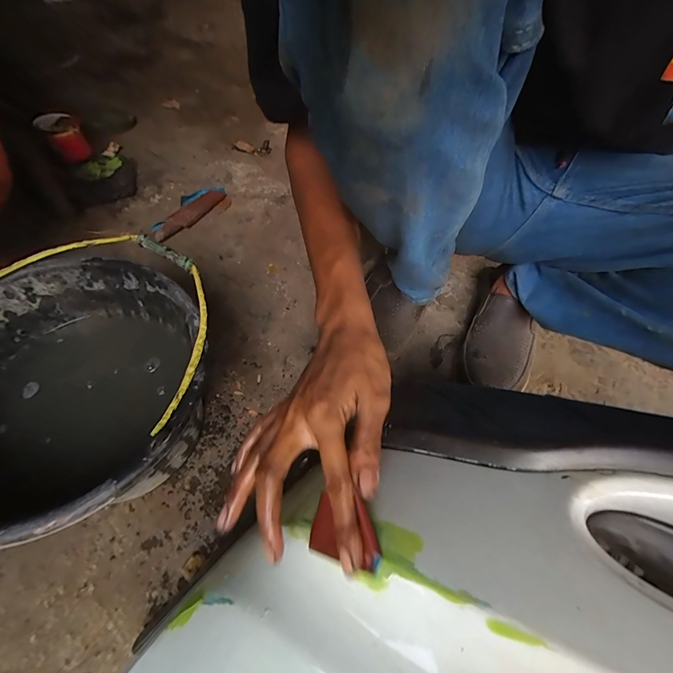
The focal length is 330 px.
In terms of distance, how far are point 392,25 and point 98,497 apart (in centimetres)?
35.7

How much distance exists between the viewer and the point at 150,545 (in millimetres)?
410

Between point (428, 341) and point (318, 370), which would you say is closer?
point (318, 370)

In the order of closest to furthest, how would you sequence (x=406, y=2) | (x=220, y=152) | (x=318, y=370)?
(x=406, y=2) < (x=318, y=370) < (x=220, y=152)

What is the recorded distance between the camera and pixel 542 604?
162mm

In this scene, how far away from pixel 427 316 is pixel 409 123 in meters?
0.441

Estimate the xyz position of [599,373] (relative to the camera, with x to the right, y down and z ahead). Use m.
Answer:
(0.426, 0.060, 0.540)

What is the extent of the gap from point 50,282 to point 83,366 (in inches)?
4.05

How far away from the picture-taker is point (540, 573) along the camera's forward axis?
174mm

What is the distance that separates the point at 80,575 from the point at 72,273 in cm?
35.2

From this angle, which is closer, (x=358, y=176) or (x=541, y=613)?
(x=541, y=613)

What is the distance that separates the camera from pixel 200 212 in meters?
0.695

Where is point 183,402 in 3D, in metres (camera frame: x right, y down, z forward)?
(-0.142, 0.062, 0.310)

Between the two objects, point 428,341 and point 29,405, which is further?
point 428,341

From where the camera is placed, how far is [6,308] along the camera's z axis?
14.80 inches

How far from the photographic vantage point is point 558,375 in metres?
0.535

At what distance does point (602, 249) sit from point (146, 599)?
635 mm

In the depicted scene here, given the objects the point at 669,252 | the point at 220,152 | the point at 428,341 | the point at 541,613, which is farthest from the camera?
the point at 220,152

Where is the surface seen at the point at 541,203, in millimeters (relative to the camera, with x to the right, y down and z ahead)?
(236, -154, 385)

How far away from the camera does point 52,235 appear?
674 mm

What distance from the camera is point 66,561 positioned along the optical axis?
392mm

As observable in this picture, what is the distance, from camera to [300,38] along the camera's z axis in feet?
0.551

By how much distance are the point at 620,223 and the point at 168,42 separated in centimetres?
137.5
